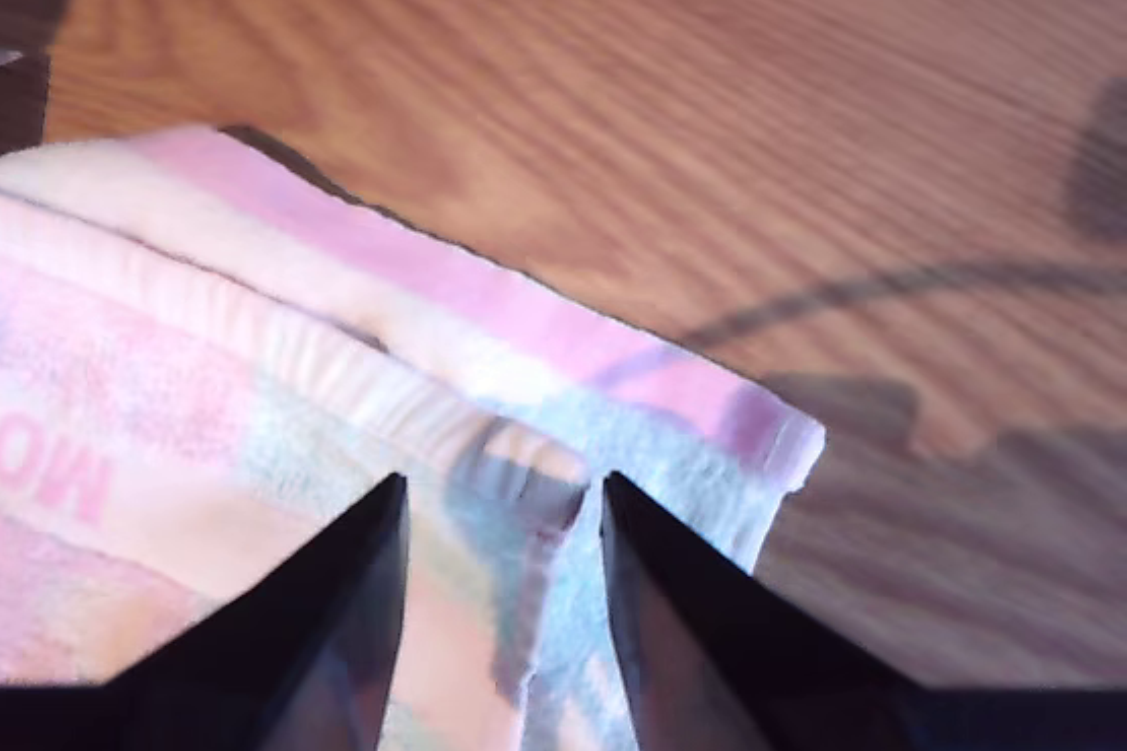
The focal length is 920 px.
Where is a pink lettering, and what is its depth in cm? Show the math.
Pixel: (19, 431)
Edges: (7, 483), (24, 414)
Size in pixels = √((24 − 7)² + (483 − 414)²) = 71 px
True size ≈ 1.5 cm
Depth = focal length × true size ÷ size in pixels = 920 × 1.5 ÷ 71 = 19.4 cm
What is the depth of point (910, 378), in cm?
14.4
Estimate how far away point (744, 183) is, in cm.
15.5
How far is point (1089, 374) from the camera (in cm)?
13.5
